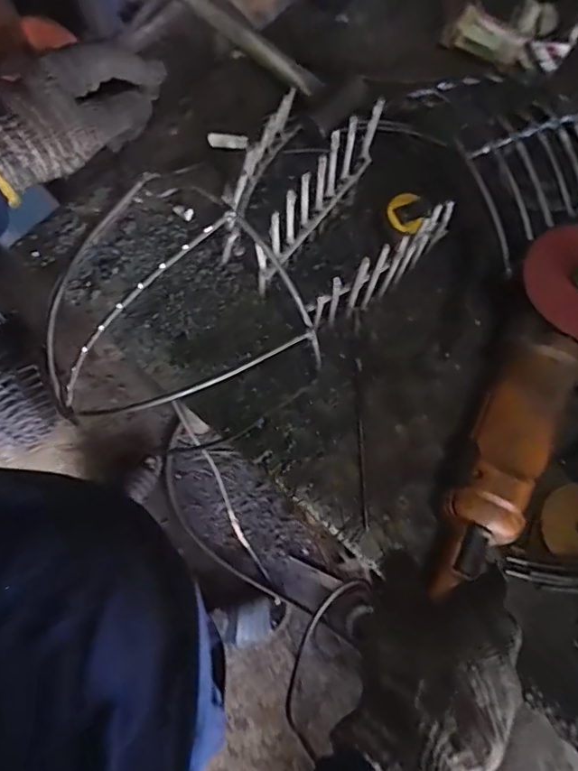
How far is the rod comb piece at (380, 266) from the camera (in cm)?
46.6
